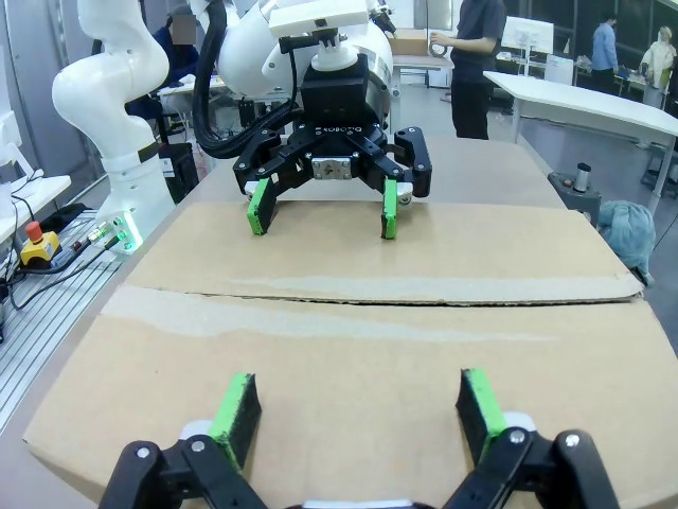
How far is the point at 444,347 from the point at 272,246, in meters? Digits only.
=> 0.135
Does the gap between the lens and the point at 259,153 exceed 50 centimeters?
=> no
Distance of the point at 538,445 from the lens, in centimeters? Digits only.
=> 8.8
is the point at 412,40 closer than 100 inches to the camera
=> yes
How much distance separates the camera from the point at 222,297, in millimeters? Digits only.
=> 210
